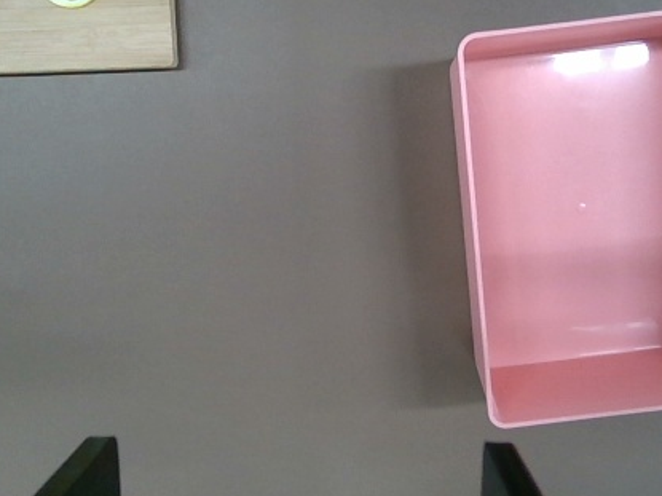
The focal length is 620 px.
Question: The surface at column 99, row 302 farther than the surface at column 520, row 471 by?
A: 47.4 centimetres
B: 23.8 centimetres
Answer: A

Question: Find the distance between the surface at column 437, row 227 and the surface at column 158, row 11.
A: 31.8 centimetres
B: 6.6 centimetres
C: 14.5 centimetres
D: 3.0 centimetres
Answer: A

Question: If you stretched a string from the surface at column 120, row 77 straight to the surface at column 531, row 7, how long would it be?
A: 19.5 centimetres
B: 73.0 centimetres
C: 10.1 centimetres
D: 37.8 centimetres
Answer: D

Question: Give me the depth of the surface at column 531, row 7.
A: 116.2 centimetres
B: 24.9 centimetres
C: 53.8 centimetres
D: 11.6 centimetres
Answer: C

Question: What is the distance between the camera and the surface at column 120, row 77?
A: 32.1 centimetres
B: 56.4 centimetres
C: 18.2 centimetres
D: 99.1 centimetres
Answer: B

